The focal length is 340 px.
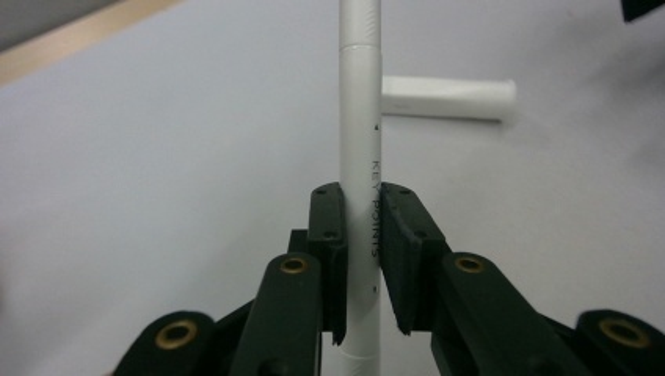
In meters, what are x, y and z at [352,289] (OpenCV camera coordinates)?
(0.006, 0.029, 0.097)

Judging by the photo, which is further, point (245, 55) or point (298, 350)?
point (245, 55)

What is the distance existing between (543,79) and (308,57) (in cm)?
18.6

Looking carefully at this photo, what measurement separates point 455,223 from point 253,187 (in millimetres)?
125

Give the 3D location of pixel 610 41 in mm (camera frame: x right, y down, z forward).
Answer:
(230, -122, 280)

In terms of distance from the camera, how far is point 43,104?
27.0cm

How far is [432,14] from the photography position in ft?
1.032

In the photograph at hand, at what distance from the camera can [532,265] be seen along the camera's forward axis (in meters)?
0.179

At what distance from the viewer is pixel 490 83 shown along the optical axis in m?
0.223

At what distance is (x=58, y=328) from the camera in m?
0.175

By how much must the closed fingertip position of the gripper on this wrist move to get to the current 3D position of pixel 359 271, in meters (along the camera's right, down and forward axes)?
(-0.002, 0.016, -0.017)

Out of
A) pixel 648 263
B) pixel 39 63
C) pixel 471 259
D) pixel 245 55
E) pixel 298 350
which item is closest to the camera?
pixel 298 350

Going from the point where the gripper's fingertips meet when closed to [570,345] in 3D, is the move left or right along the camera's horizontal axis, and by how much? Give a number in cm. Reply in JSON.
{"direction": "right", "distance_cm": 3.2}

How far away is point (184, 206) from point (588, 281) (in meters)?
0.230

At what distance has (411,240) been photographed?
0.076 metres

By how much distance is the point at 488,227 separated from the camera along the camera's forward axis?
0.193 meters

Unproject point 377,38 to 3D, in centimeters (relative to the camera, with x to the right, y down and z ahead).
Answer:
(1.2, -4.1, 9.2)

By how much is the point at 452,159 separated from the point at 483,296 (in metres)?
0.172

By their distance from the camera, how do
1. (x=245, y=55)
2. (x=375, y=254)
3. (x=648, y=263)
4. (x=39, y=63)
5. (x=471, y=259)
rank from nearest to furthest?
(x=471, y=259), (x=375, y=254), (x=648, y=263), (x=245, y=55), (x=39, y=63)

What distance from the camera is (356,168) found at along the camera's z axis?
0.308ft

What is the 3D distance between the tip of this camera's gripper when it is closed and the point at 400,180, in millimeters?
106

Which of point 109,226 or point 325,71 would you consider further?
point 325,71

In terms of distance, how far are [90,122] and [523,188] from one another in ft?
1.009

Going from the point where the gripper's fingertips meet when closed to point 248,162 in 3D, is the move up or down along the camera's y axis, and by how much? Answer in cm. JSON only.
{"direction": "up", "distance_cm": 2.5}

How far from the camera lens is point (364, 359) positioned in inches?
3.85

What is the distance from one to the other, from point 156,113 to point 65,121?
0.232ft

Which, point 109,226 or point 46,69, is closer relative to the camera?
point 109,226
